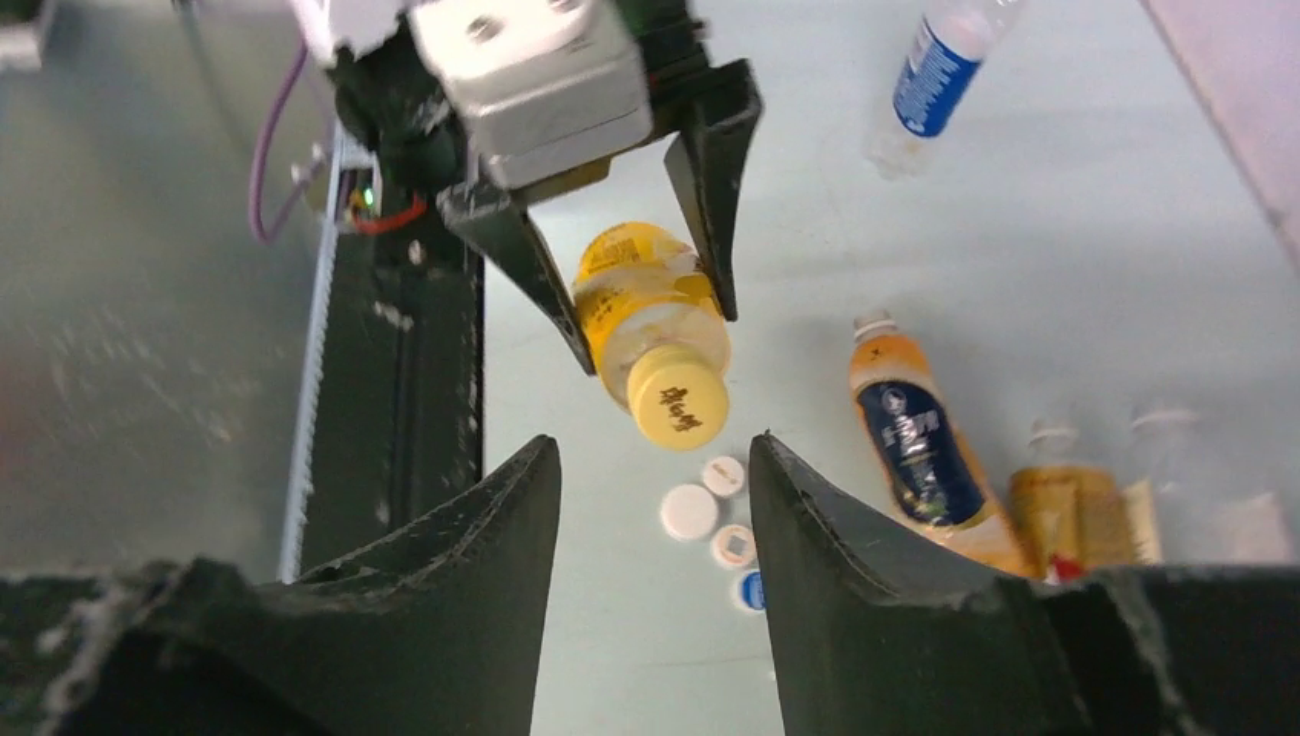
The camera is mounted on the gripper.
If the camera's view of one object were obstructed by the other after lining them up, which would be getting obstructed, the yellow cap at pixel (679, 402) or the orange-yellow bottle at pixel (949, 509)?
the orange-yellow bottle
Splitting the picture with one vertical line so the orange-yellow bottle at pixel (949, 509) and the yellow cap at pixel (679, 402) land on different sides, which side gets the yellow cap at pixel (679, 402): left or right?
left
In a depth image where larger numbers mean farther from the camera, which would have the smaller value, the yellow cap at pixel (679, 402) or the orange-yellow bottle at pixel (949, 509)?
the yellow cap
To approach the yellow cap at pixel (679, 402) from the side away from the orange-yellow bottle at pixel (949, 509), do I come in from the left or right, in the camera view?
left
